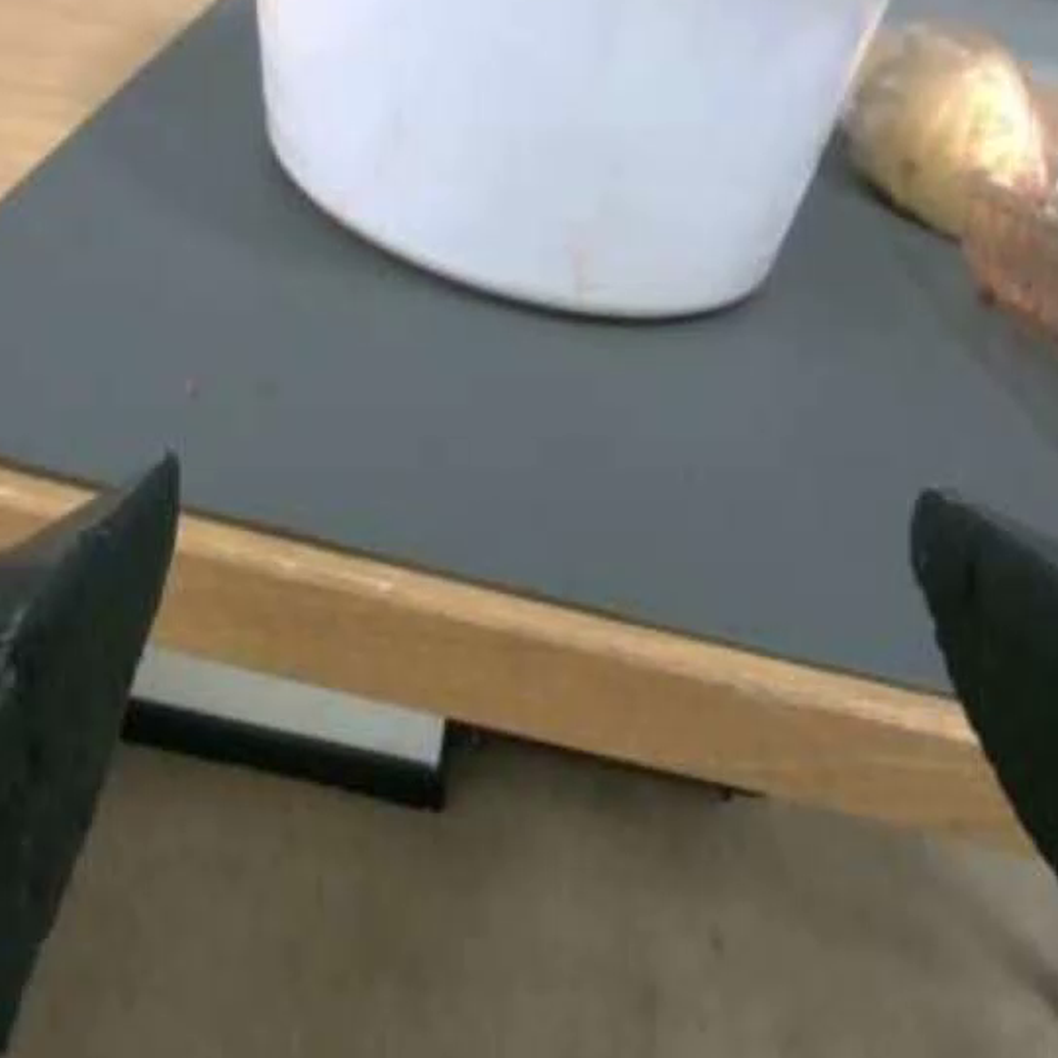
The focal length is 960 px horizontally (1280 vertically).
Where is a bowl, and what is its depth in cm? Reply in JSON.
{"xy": [569, 65], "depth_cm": 25.1}
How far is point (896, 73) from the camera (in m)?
0.420
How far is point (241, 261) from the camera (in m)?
0.284
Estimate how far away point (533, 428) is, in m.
0.252
